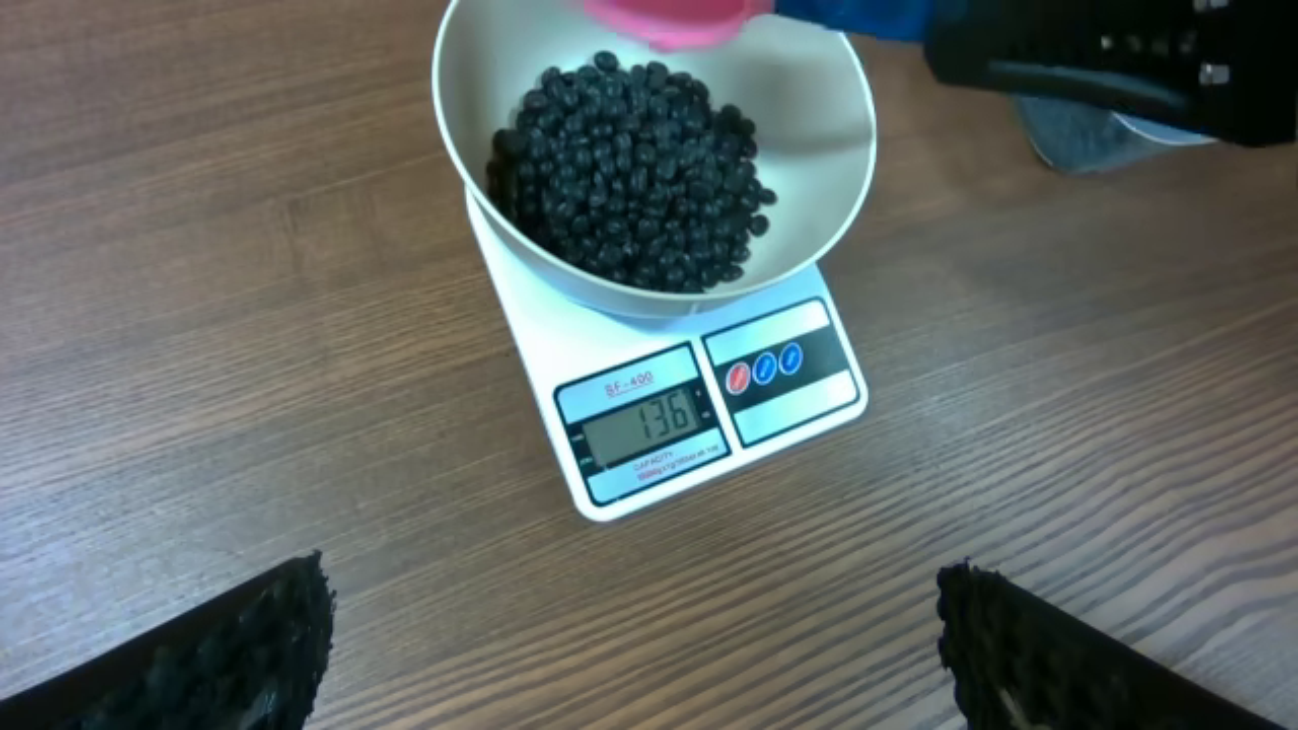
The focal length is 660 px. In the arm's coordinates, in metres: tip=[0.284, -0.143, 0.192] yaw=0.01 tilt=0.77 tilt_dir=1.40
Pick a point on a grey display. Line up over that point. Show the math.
Grey display: pixel (660, 418)
Where the gripper would land: (569, 579)
Gap right in the image: about 0.037 m
Gap up in the image: about 0.070 m
Image right, in the arm's axes = (cos(yaw), sin(yaw)) = (cos(0.01), sin(0.01)) = (1.000, 0.010)
Image up, in the arm's axes = (-sin(yaw), cos(yaw)) = (-0.010, 1.000)
Move = gap right * image right + gap up * image up = 0.037 * (1.000, 0.010) + 0.070 * (-0.010, 1.000) = (0.036, 0.070) m
Goal = tip + move = (0.284, -0.143) + (0.036, 0.070) = (0.320, -0.073) m
Length of the move = sqrt(0.036^2 + 0.070^2) = 0.079 m
Lined up before moving (within 0.02 m)? 0.079 >= 0.02, so no
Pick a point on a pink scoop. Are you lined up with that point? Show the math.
Pink scoop: pixel (678, 29)
Where the gripper would land: (569, 579)
Gap right in the image: about 0.021 m
Gap up in the image: about 0.173 m
Image right, in the arm's axes = (cos(yaw), sin(yaw)) = (cos(0.01), sin(0.01)) = (1.000, 0.010)
Image up, in the arm's axes = (-sin(yaw), cos(yaw)) = (-0.010, 1.000)
Move = gap right * image right + gap up * image up = 0.021 * (1.000, 0.010) + 0.173 * (-0.010, 1.000) = (0.019, 0.173) m
Goal = tip + move = (0.284, -0.143) + (0.019, 0.173) = (0.303, 0.030) m
Length of the move = sqrt(0.019^2 + 0.173^2) = 0.174 m
Lined up (within 0.02 m)? 0.174 >= 0.02, so no
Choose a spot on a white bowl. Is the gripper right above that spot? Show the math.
White bowl: pixel (785, 71)
Where the gripper would land: (569, 579)
Gap right in the image: about 0.083 m
Gap up in the image: about 0.217 m
Image right, in the arm's axes = (cos(yaw), sin(yaw)) = (cos(0.01), sin(0.01)) = (1.000, 0.010)
Image up, in the arm's axes = (-sin(yaw), cos(yaw)) = (-0.010, 1.000)
Move = gap right * image right + gap up * image up = 0.083 * (1.000, 0.010) + 0.217 * (-0.010, 1.000) = (0.081, 0.218) m
Goal = tip + move = (0.284, -0.143) + (0.081, 0.218) = (0.365, 0.075) m
Length of the move = sqrt(0.081^2 + 0.218^2) = 0.233 m
Lined up (within 0.02 m)? 0.233 >= 0.02, so no
